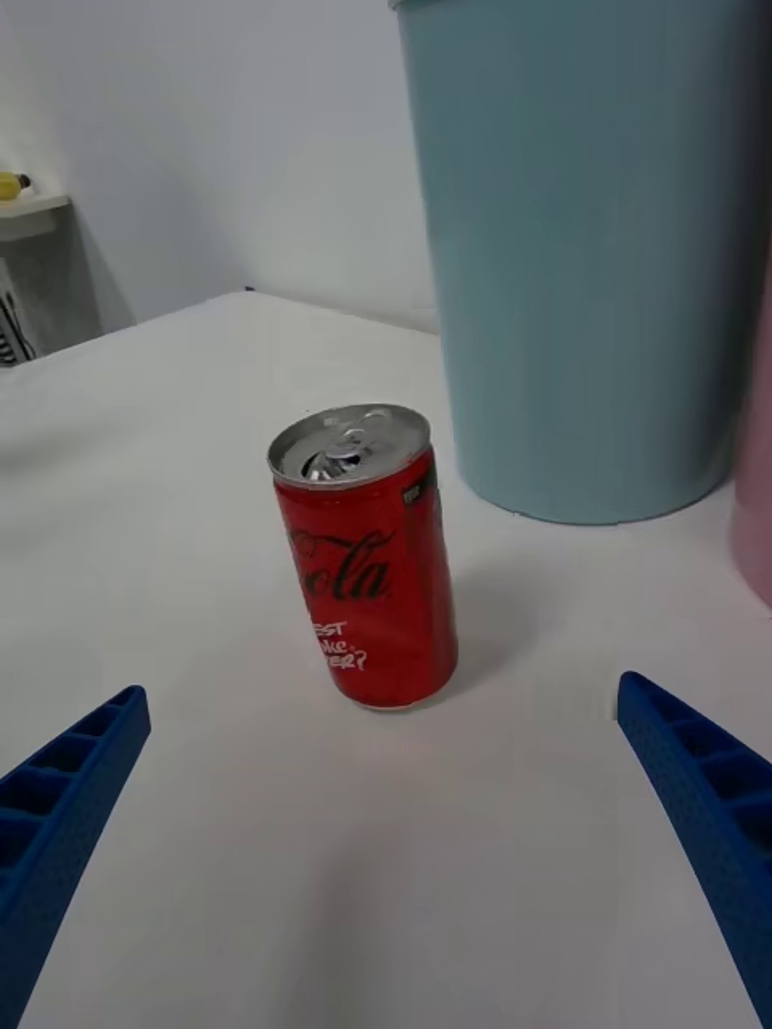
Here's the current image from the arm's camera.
[request] The can length? A rough figure will do. Reply in plain English.
[reply] A ruler laid along the can would read about 11 cm.
[request] Measure the width of the can from the image. A rough figure will do. Reply in plain English.
[reply] The true width of the can is 5 cm.
